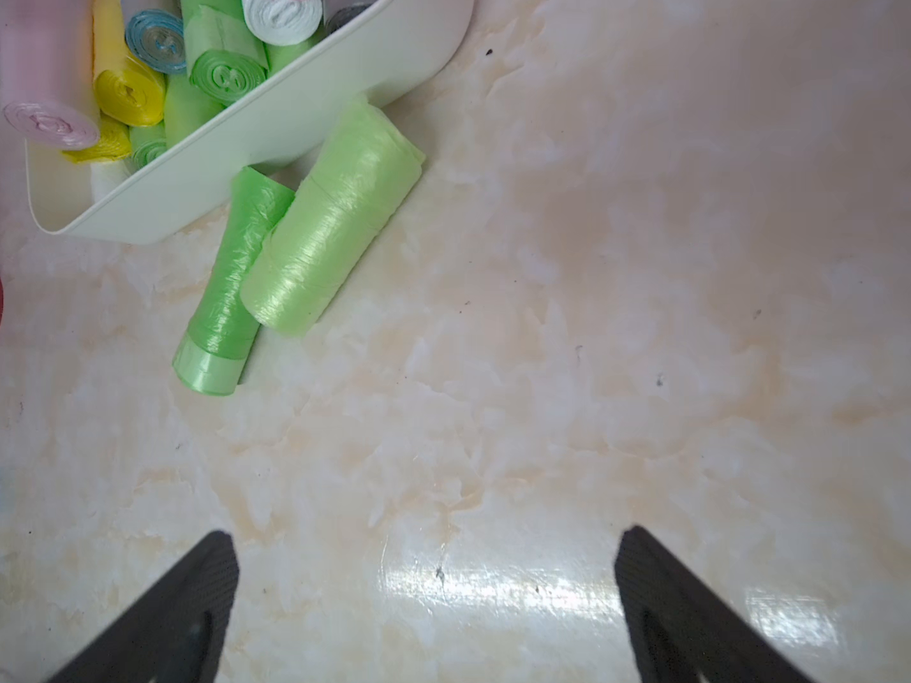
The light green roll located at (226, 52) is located 260 mm from the end effector's fingertips.
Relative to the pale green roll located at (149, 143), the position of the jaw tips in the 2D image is lower.
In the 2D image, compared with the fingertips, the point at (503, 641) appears lower.
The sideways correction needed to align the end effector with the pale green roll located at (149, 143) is 207 mm to the left.
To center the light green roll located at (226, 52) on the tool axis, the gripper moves 110 mm to the left and 101 mm up.
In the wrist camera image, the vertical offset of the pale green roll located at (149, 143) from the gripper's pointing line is 48 mm up.
